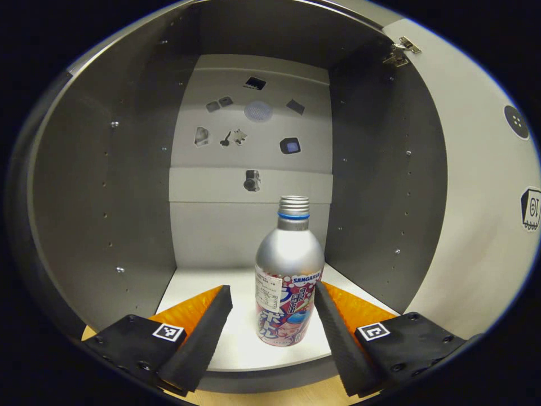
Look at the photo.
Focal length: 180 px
Operator: In this picture, how far from the camera is the spot at (282, 240), in mm?
Robot: About 139 mm.
Operator: Distance of the spot at (238, 194) from the lens, in mm?
Robot: About 341 mm.
Operator: Compute the depth of the spot at (168, 221) in camera coordinates. [mm]
Robot: About 308 mm.
Operator: the spot at (283, 210) further than 81 mm from cam
(yes/no)
Robot: Yes.
